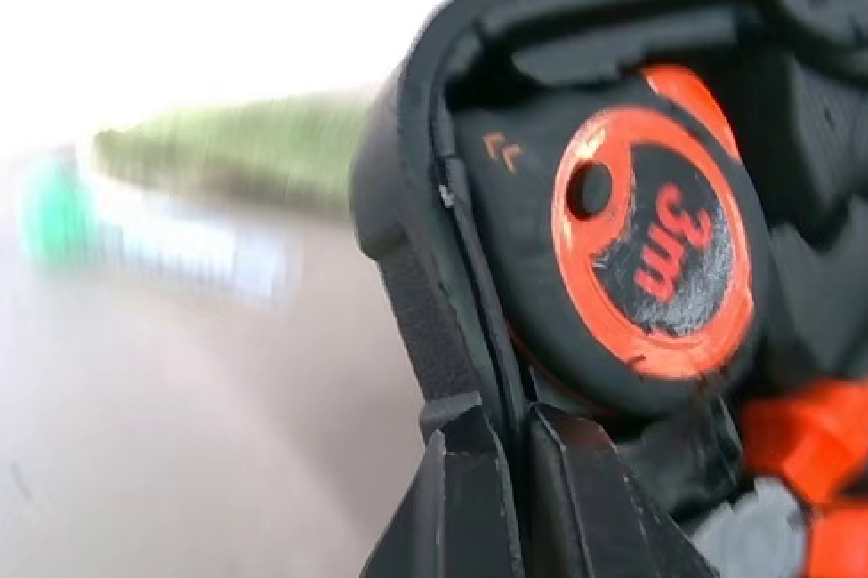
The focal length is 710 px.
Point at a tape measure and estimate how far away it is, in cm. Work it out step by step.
Position in the image: (621, 219)
Endpoints: (589, 92), (668, 411)
Span in the image = sqrt((668 - 589)^2 + (411 - 92)^2) = 329 px
Actual span ≈ 5.0 cm
Distance from the camera = focal length * actual span / span in the image = 710 * 5.0 / 329 = 10.8 cm
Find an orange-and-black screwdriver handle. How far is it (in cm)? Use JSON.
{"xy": [811, 438], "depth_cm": 12.9}
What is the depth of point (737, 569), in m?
0.123
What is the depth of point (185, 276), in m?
0.262
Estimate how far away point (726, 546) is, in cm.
12.1
